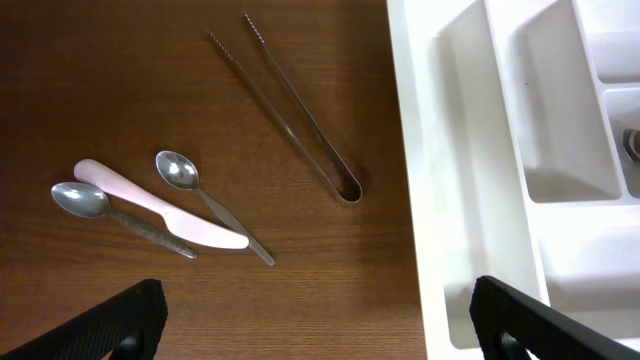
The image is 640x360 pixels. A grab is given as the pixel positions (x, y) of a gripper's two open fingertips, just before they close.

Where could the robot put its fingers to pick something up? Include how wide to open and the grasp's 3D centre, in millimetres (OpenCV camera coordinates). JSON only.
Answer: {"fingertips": [[164, 193], [196, 151]], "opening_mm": 47, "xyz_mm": [-128, -8, 295]}

